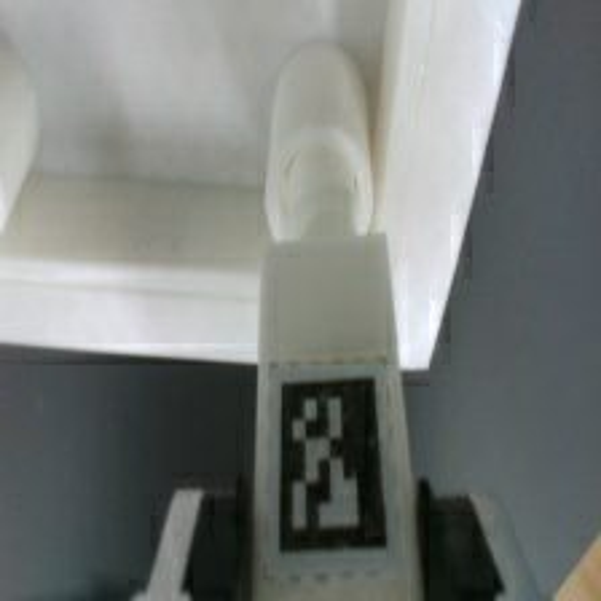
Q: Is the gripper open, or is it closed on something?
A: Closed on a tagged object
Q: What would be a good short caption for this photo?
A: Gripper holding a tagged white tool
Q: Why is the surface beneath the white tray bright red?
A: The surface beneath the white tray isn't red; it's dark grey.
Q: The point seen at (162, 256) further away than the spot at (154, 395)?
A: nope
